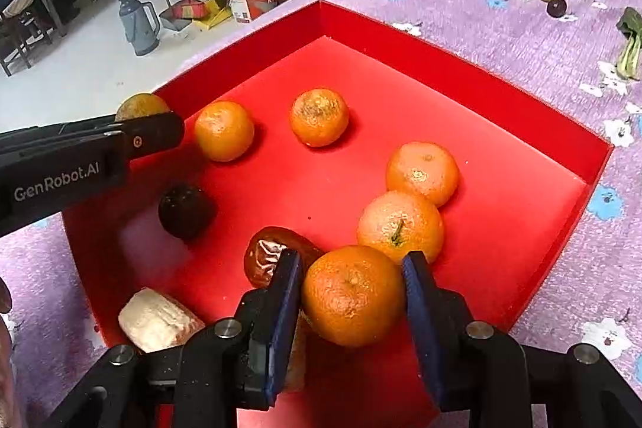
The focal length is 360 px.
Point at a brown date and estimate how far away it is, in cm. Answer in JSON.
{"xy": [264, 250], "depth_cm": 13.9}
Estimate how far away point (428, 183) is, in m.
0.16
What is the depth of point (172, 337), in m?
0.12
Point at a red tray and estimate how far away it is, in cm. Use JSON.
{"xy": [530, 164], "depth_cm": 18.9}
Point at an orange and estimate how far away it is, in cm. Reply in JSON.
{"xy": [352, 290], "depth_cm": 10.1}
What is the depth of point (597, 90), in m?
0.23
